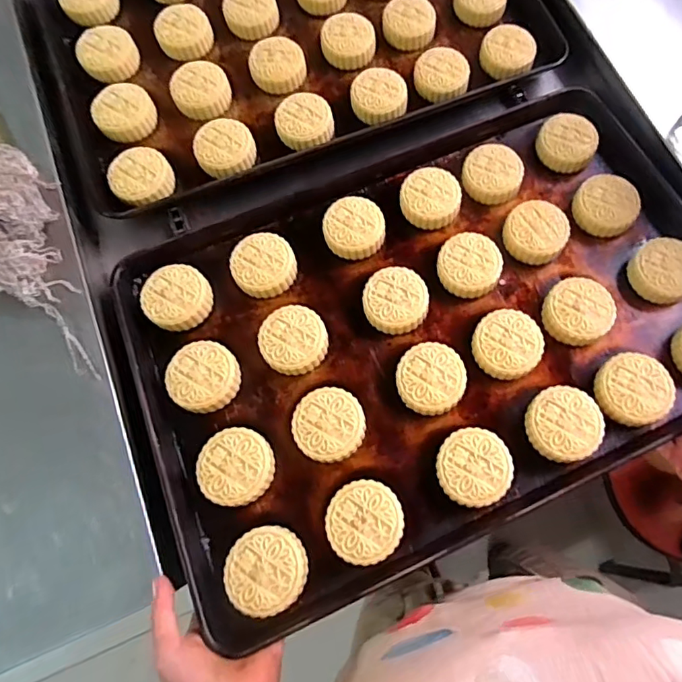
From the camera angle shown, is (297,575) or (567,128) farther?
(567,128)

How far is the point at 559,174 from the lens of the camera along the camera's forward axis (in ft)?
1.85

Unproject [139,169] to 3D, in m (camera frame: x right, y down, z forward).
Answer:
(-0.225, -0.195, 0.580)

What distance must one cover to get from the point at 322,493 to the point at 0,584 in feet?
0.93

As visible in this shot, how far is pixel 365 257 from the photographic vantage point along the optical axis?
0.56 m

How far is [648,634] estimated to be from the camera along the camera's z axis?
274mm

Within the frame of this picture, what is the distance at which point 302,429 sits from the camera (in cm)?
48.2

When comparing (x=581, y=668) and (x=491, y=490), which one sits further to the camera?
(x=491, y=490)

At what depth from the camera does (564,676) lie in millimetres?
261

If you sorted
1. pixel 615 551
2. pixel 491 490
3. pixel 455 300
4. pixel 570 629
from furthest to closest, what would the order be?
pixel 615 551 > pixel 455 300 > pixel 491 490 > pixel 570 629

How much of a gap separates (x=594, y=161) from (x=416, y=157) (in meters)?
0.22

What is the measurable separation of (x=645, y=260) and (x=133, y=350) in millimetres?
533

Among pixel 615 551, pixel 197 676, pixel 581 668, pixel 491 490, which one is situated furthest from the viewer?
pixel 615 551

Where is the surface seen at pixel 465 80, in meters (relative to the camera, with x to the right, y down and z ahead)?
(0.154, -0.322, 0.585)

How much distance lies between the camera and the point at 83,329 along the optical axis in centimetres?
53.4

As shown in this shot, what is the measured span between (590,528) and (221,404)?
3.938ft

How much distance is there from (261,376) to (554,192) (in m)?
0.39

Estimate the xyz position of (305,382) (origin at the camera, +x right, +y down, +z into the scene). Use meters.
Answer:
(-0.034, 0.040, 0.523)

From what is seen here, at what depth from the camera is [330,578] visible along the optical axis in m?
0.45

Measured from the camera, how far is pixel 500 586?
0.43 metres

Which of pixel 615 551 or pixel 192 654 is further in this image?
pixel 615 551

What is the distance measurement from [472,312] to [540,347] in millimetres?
81

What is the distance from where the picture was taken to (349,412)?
1.582ft
